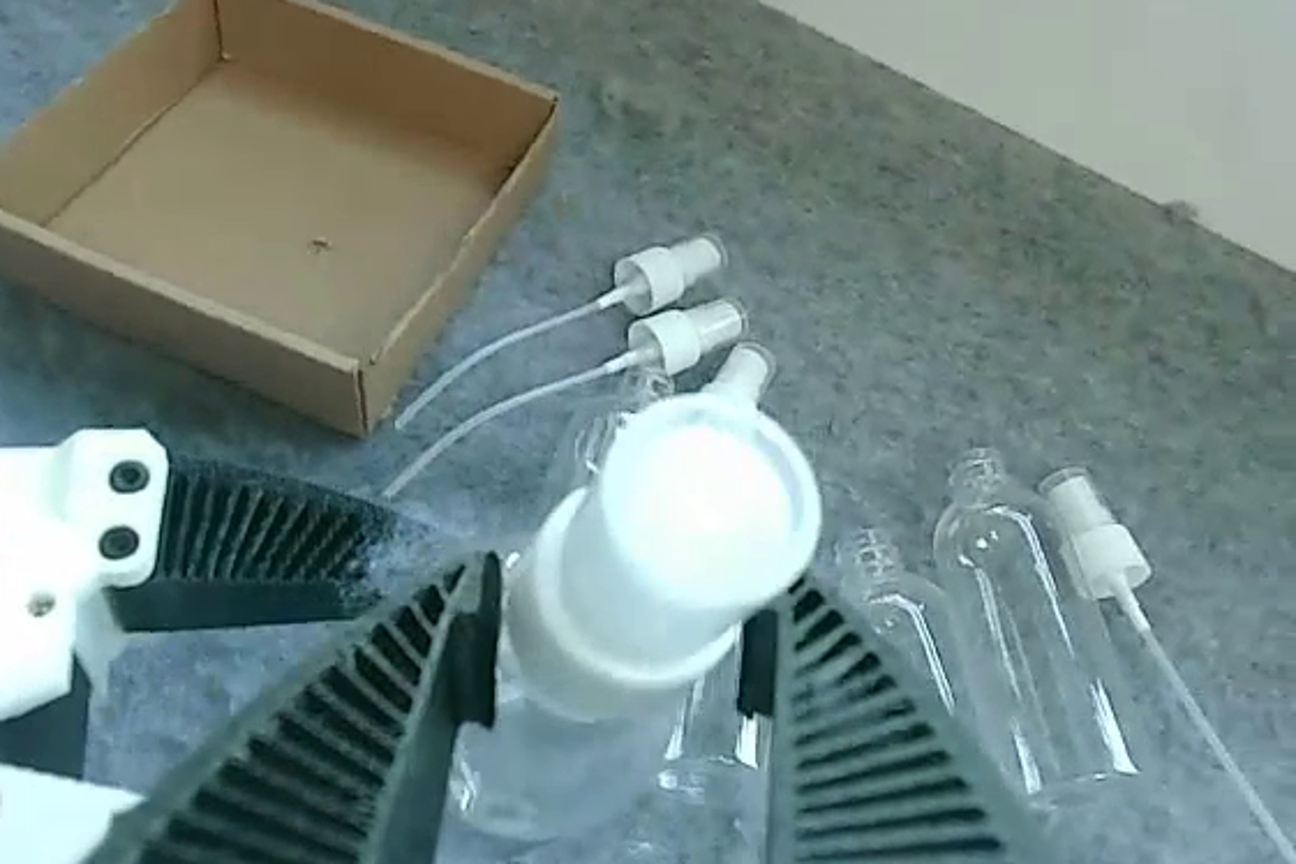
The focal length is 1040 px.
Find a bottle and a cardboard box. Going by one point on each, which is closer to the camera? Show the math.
Bottle: pixel (1047, 696), depth: about 32.2 cm
Cardboard box: pixel (276, 188), depth: about 39.3 cm
Comparison: 32.2 < 39.3
Closer: bottle
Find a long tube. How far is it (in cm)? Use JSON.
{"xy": [493, 412], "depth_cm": 35.2}
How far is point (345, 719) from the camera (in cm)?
9.5
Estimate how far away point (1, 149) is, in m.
0.344
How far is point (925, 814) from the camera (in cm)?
8.5
